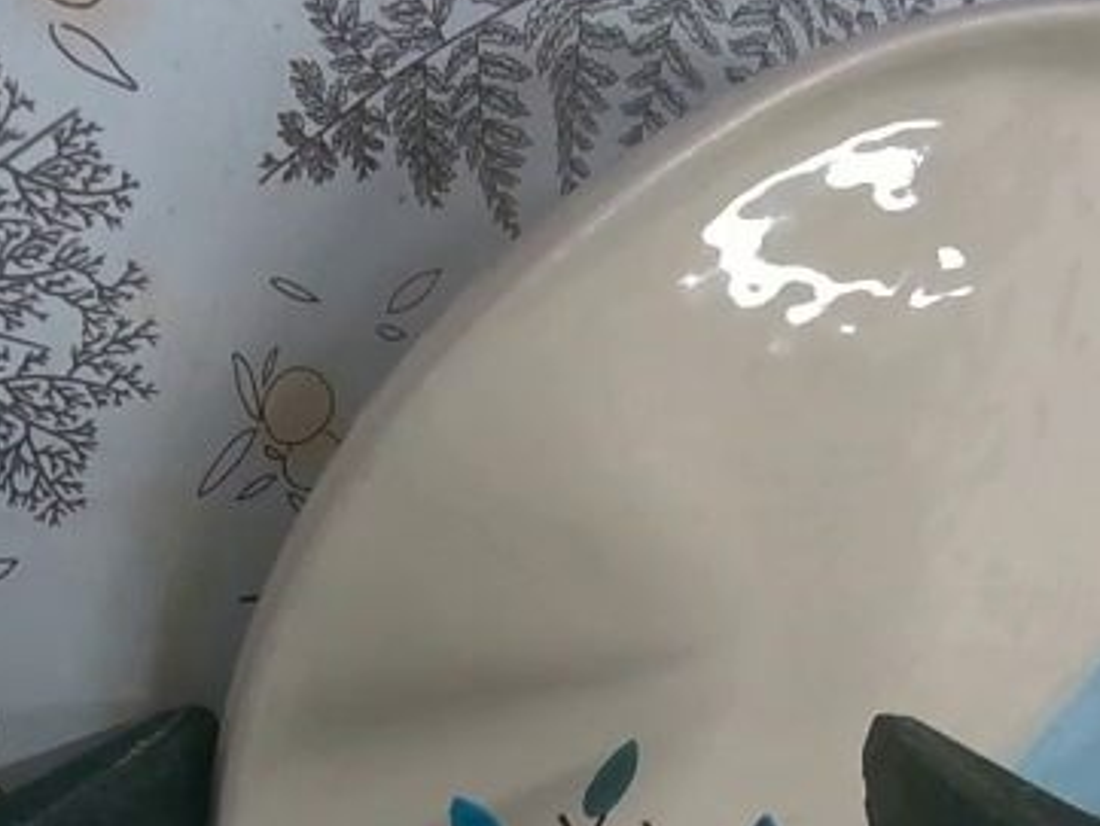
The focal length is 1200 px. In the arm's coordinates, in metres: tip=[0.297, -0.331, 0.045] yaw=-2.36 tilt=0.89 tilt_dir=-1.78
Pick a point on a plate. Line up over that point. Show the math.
Plate: at (958, 388)
Spot straight below the gripper: (472, 708)
Offset right in the image ≈ 0.064 m
Offset up in the image ≈ 0.036 m
Image right, in the arm's axes = (cos(yaw), sin(yaw)) = (cos(-2.36), sin(-2.36)) = (-0.710, -0.704)
Image up, in the arm's axes = (-sin(yaw), cos(yaw)) = (0.704, -0.710)
Move = offset right × image right + offset up × image up = 0.064 × (-0.710, -0.704) + 0.036 × (0.704, -0.710) = (-0.020, -0.071) m
Target = tip + move = (0.297, -0.331) + (-0.020, -0.071) = (0.277, -0.402) m
Length of the move = √((-0.020)² + (-0.071)²) = 0.074 m
Lined up already (within 0.02 m)? 0.074 ≥ 0.02, so no
